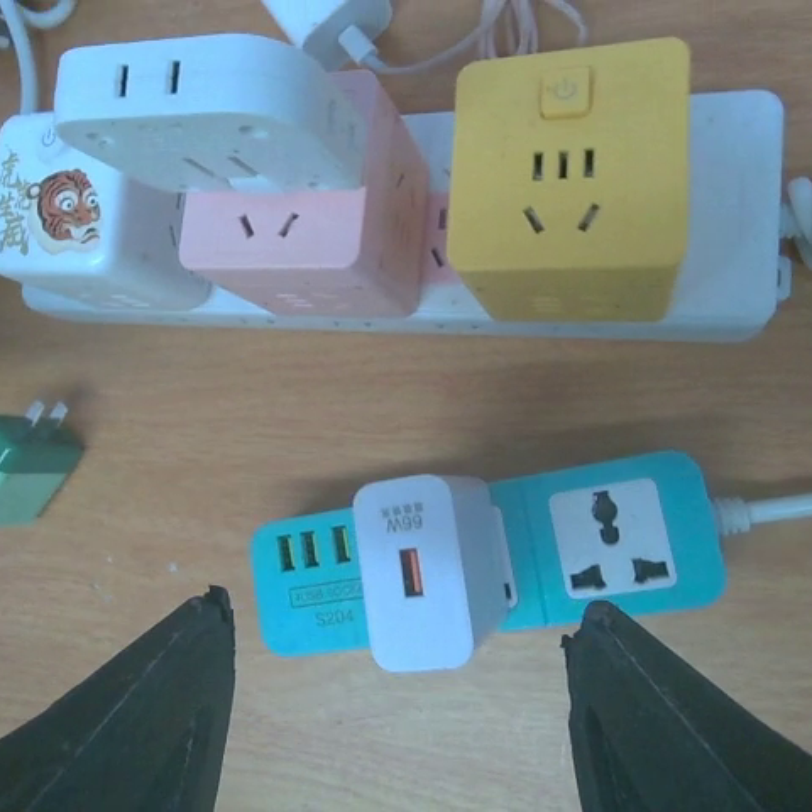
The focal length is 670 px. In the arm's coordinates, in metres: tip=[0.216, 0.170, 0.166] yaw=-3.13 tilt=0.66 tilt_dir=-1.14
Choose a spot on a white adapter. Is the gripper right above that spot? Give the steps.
White adapter: pixel (220, 110)
Where the gripper would land: (524, 559)
Error right in the picture ≈ -0.042 m
Error up in the picture ≈ 0.097 m
Picture right, in the arm's axes = (cos(yaw), sin(yaw)) = (cos(-3.13), sin(-3.13)) = (-1.000, -0.012)
Picture up, in the arm's axes = (-sin(yaw), cos(yaw)) = (0.012, -1.000)
Move = error right * picture right + error up * picture up = -0.042 * (-1.000, -0.012) + 0.097 * (0.012, -1.000) = (0.043, -0.096) m
New position = tip + move = (0.216, 0.170) + (0.043, -0.096) = (0.259, 0.074) m
Distance to move = sqrt(0.043^2 + (-0.096)^2) = 0.105 m
Lined up (within 0.02 m)? 0.105 >= 0.02, so no
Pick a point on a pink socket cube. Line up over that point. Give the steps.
Pink socket cube: pixel (332, 252)
Where the gripper would land: (524, 559)
Error right in the picture ≈ -0.041 m
Error up in the picture ≈ 0.086 m
Picture right, in the arm's axes = (cos(yaw), sin(yaw)) = (cos(-3.13), sin(-3.13)) = (-1.000, -0.012)
Picture up, in the arm's axes = (-sin(yaw), cos(yaw)) = (0.012, -1.000)
Move = error right * picture right + error up * picture up = -0.041 * (-1.000, -0.012) + 0.086 * (0.012, -1.000) = (0.042, -0.086) m
New position = tip + move = (0.216, 0.170) + (0.042, -0.086) = (0.258, 0.084) m
Distance to move = sqrt(0.042^2 + (-0.086)^2) = 0.096 m
Lined up before the move (within 0.02 m)? 0.096 >= 0.02, so no
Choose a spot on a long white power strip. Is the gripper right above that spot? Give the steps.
Long white power strip: pixel (735, 271)
Where the gripper would land: (524, 559)
Error right in the picture ≈ 0.068 m
Error up in the picture ≈ 0.089 m
Picture right, in the arm's axes = (cos(yaw), sin(yaw)) = (cos(-3.13), sin(-3.13)) = (-1.000, -0.012)
Picture up, in the arm's axes = (-sin(yaw), cos(yaw)) = (0.012, -1.000)
Move = error right * picture right + error up * picture up = 0.068 * (-1.000, -0.012) + 0.089 * (0.012, -1.000) = (-0.067, -0.090) m
New position = tip + move = (0.216, 0.170) + (-0.067, -0.090) = (0.149, 0.080) m
Distance to move = sqrt((-0.067)^2 + (-0.090)^2) = 0.112 m
Lined up (within 0.02 m)? 0.112 >= 0.02, so no
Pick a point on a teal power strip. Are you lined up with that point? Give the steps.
Teal power strip: pixel (307, 576)
Where the gripper would land: (524, 559)
Error right in the picture ≈ -0.076 m
Error up in the picture ≈ -0.008 m
Picture right, in the arm's axes = (cos(yaw), sin(yaw)) = (cos(-3.13), sin(-3.13)) = (-1.000, -0.012)
Picture up, in the arm's axes = (-sin(yaw), cos(yaw)) = (0.012, -1.000)
Move = error right * picture right + error up * picture up = -0.076 * (-1.000, -0.012) + (-0.008) * (0.012, -1.000) = (0.076, 0.009) m
New position = tip + move = (0.216, 0.170) + (0.076, 0.009) = (0.292, 0.179) m
Distance to move = sqrt(0.076^2 + 0.009^2) = 0.077 m
Lined up (within 0.02 m)? 0.077 >= 0.02, so no
